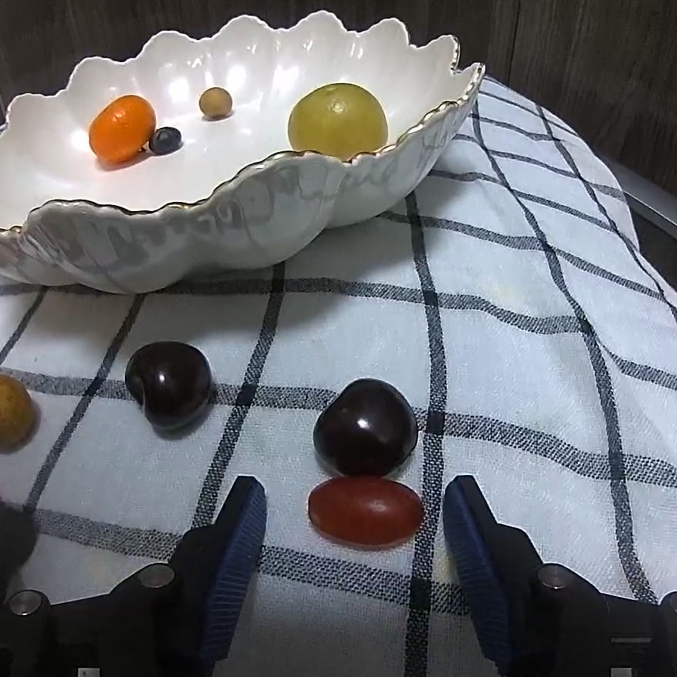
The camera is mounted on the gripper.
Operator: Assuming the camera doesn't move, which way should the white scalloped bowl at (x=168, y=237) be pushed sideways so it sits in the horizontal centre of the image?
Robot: right
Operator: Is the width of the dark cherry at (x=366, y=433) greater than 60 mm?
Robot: no
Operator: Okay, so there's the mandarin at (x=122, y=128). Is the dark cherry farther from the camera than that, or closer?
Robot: closer
